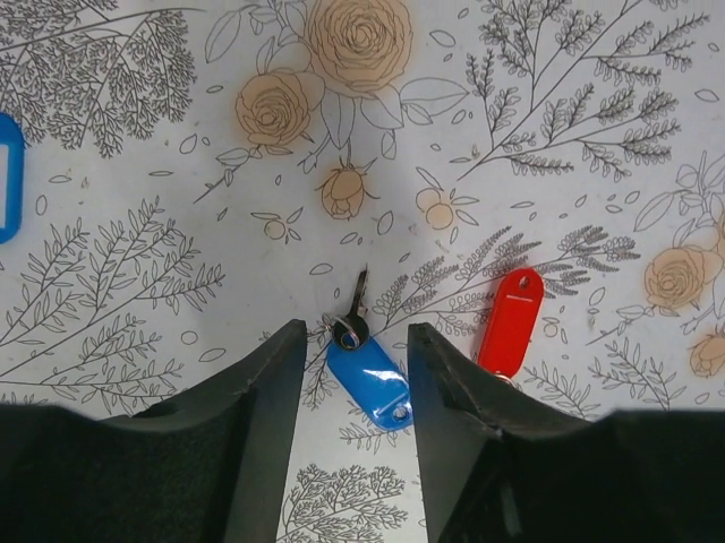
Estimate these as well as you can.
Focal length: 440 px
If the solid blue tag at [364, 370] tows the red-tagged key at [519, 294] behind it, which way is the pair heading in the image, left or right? left
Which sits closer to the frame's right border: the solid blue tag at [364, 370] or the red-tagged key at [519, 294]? the red-tagged key
